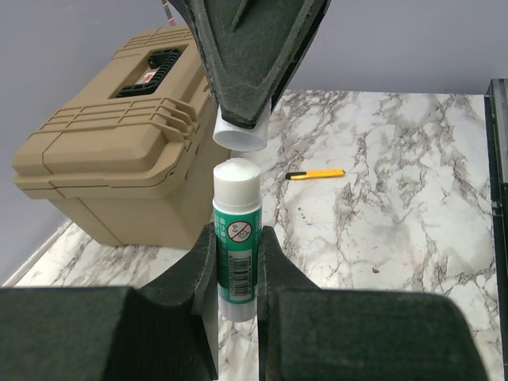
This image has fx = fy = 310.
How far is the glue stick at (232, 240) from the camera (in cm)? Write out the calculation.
Physical span ≈ 1.6 cm
Edge pixels: (217, 240), (259, 240)
Span in pixels = 259 − 217 = 42 px
Depth = focal length × physical span ÷ span in pixels = 310 × 1.6 ÷ 42 = 11.8 cm
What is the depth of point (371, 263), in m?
0.432
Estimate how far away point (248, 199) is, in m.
0.113
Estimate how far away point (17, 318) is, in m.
0.031
